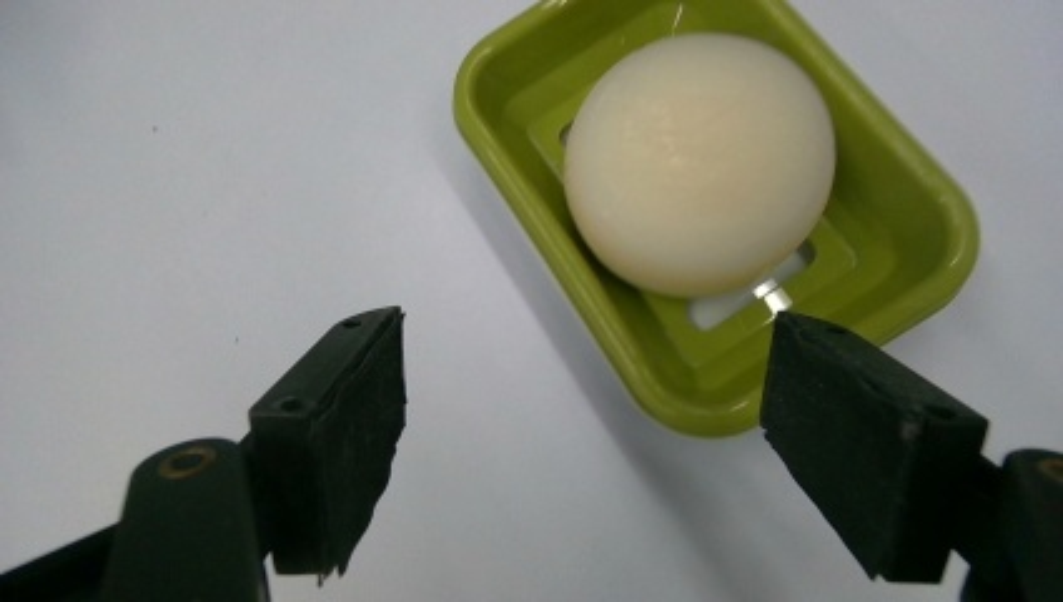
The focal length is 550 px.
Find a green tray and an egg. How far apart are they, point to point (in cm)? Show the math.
Green tray: pixel (891, 247), depth ≈ 14.7 cm
Egg: pixel (698, 144), depth ≈ 13.0 cm
Difference across the image ≈ 6.2 cm
Depth difference = 14.7 − 13.0 = 1.7 cm
Straight-line distance = √(difference across the image² + depth difference²) = √(6.2² + 1.7²) = 6.4 cm
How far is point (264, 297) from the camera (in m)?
0.193
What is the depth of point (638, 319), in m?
0.150
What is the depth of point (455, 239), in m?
0.185
